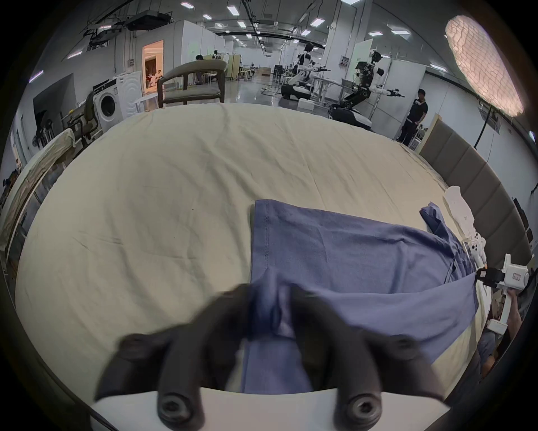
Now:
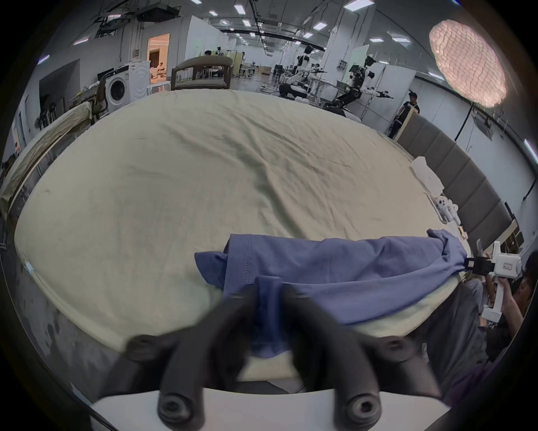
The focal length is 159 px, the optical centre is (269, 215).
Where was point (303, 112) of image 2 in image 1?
[320, 136]
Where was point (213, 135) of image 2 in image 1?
[170, 254]
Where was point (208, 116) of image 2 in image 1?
[169, 179]
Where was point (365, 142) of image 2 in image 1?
[401, 179]
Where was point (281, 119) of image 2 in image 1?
[292, 165]
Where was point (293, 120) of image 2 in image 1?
[310, 162]
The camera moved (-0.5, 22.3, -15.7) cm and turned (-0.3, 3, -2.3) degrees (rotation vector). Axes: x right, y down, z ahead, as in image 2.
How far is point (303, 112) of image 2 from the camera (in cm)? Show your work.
Match in image 1: (320, 136)
Lens distortion: too large to triangulate
Depth ≈ 62.8 cm
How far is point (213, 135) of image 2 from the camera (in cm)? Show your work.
Match in image 1: (170, 254)
Lens distortion: too large to triangulate
Depth ≈ 31.8 cm
